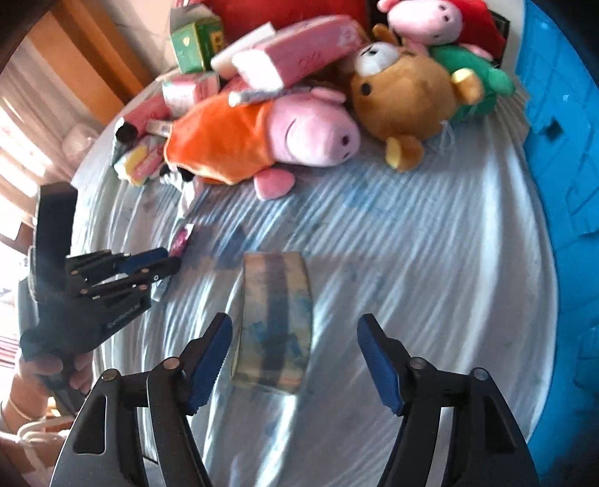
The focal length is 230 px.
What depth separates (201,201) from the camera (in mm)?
246

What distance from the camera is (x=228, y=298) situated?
0.191m

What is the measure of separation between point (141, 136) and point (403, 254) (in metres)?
0.382

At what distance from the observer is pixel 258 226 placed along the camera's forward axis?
217 mm

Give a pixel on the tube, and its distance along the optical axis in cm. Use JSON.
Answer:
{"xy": [182, 239], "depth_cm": 22.3}

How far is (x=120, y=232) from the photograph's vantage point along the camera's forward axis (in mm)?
266

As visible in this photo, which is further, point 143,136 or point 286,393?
point 143,136

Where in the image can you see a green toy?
[476, 75]

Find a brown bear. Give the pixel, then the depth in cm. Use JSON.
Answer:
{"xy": [404, 97], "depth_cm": 17.0}

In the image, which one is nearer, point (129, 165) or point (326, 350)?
point (326, 350)

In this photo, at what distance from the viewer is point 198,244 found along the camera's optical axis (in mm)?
224

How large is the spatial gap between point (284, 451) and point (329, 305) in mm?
131

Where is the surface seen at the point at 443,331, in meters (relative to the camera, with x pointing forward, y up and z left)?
(0.145, -0.060, -0.115)

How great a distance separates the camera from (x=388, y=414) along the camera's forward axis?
5.21 inches

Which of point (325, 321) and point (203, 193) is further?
point (203, 193)

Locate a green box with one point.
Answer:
(195, 41)

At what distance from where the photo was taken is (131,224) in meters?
0.265

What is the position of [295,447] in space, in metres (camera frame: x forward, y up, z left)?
(0.136, -0.152, -0.001)

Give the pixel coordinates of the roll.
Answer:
[275, 321]

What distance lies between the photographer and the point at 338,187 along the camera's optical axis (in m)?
0.219

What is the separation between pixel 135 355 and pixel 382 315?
248 millimetres

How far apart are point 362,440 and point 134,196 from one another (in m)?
0.406
